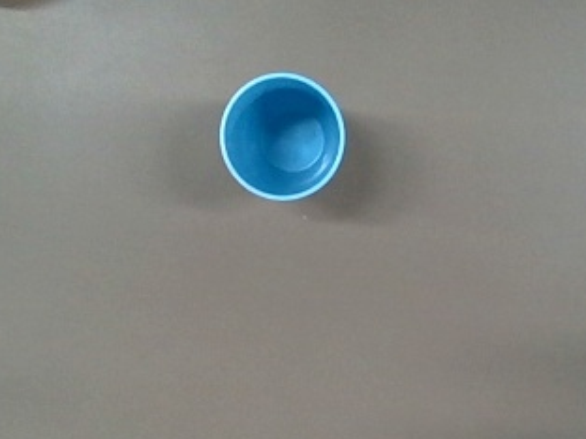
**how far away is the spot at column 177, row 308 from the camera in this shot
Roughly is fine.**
0.59 metres or so.

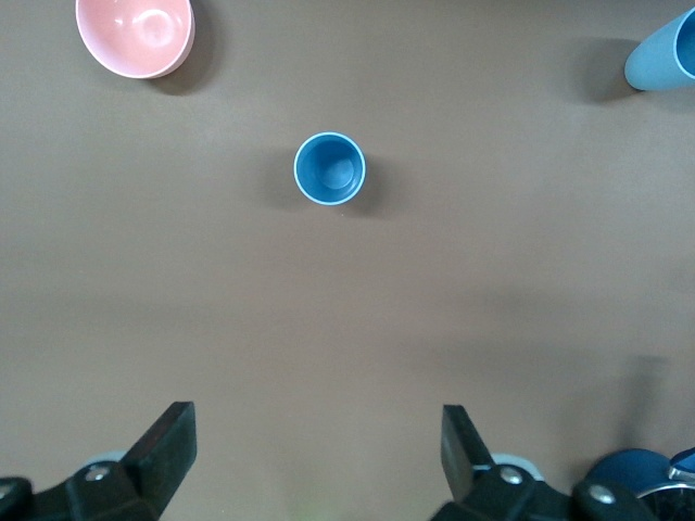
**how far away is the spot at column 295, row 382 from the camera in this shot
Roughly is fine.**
0.62 metres or so.

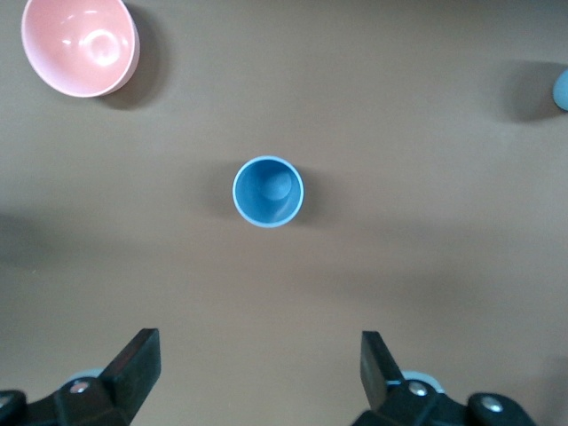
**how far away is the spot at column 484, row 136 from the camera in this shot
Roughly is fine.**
0.46 metres or so.

